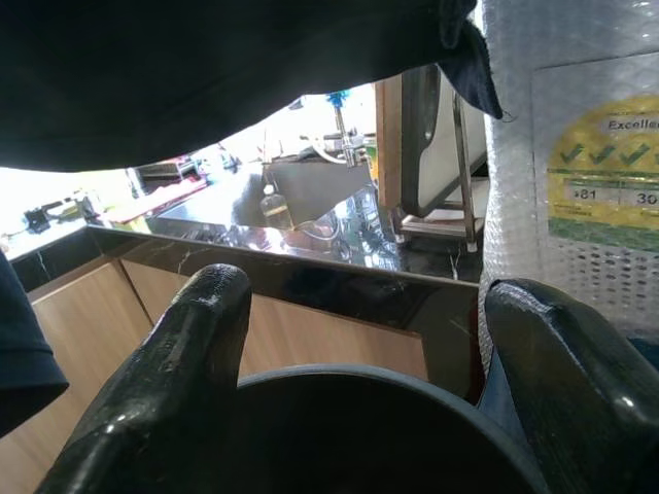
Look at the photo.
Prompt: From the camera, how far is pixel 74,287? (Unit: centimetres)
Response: 111.3

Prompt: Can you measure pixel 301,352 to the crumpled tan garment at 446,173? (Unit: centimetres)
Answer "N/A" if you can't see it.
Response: N/A

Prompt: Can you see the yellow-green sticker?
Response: Yes

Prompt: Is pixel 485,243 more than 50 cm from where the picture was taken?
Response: No

